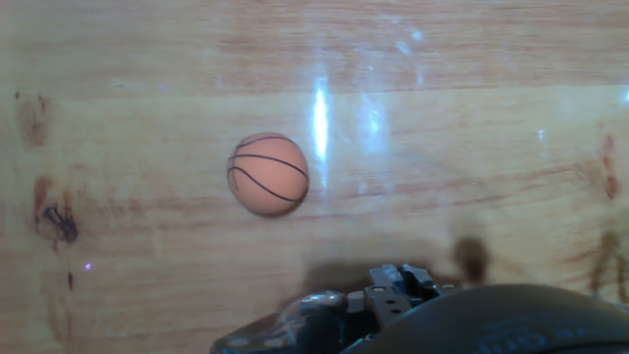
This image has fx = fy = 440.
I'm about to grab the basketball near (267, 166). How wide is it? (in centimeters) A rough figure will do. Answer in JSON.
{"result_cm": 6}
